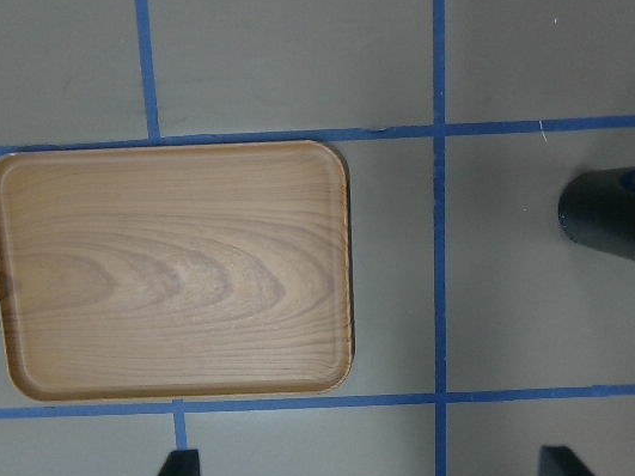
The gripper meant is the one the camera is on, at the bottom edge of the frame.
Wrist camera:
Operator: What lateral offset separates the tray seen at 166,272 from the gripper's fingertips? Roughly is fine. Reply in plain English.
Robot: The lateral shift required before the jaws line up with the tray seen at 166,272 is 0.15 meters left.
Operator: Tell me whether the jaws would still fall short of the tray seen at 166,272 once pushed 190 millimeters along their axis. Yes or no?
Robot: Yes
